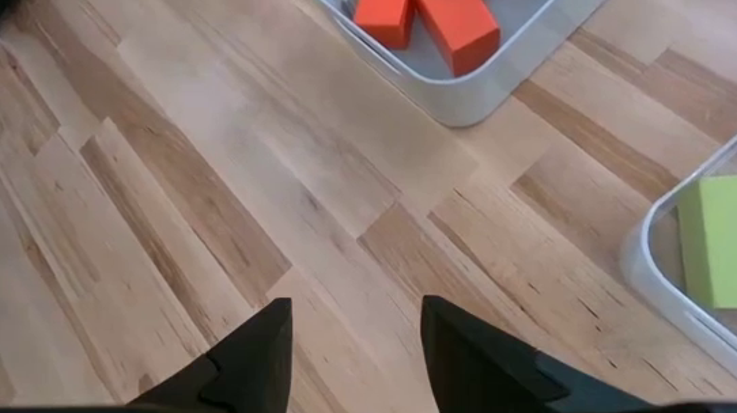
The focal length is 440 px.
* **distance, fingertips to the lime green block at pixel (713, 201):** 19.8 cm.
